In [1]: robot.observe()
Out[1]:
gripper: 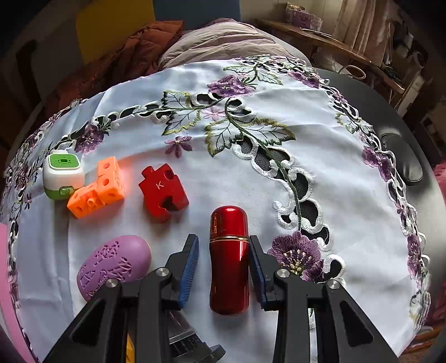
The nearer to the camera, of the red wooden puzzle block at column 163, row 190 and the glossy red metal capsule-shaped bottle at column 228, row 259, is the glossy red metal capsule-shaped bottle.
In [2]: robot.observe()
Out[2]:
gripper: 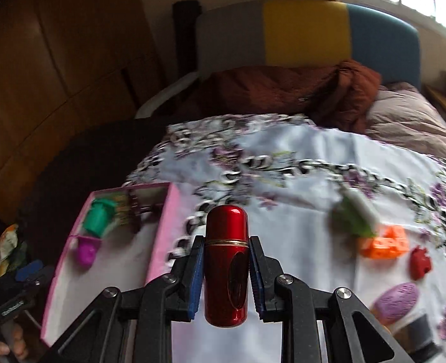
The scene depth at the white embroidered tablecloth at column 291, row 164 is 11.9 inches.
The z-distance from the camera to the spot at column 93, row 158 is 19.0 inches.
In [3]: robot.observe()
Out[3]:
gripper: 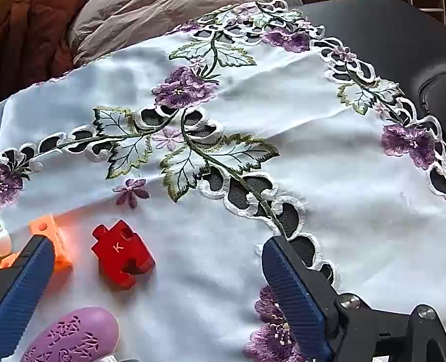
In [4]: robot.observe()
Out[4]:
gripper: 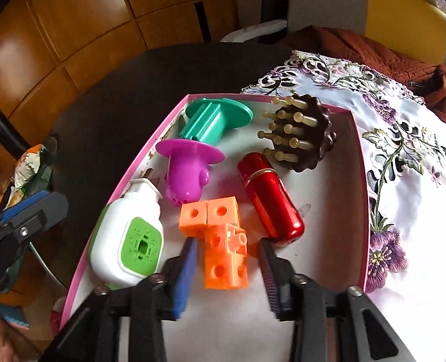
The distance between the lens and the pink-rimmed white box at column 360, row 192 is 4.3 inches.
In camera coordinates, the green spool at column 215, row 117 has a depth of 6.8 inches.
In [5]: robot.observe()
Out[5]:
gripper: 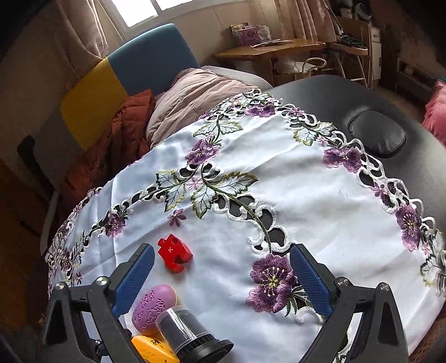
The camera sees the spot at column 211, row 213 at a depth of 8.6 inches.
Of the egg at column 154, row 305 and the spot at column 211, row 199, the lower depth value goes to the egg at column 154, row 305.
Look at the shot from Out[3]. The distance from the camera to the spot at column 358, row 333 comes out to 2.7 inches.
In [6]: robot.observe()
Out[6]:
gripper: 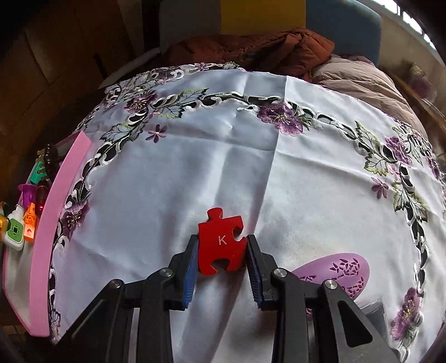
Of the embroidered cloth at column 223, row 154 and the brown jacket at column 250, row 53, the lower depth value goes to the embroidered cloth.
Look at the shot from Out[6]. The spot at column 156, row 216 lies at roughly 5.3 inches from the camera.
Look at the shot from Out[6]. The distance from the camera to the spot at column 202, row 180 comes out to 5.9 inches.
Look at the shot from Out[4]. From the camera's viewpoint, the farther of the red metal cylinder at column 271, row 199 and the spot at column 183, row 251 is the red metal cylinder at column 271, row 199.
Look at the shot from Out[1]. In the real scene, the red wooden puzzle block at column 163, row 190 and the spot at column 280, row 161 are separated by 4.2 inches, point to point.
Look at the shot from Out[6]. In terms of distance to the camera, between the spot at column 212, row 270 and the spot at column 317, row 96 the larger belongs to the spot at column 317, row 96.
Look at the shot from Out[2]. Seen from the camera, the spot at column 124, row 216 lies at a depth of 9.2 inches.
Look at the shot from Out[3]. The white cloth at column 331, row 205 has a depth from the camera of 8.4 inches.
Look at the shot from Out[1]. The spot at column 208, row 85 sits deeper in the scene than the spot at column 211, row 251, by 4.0 inches.
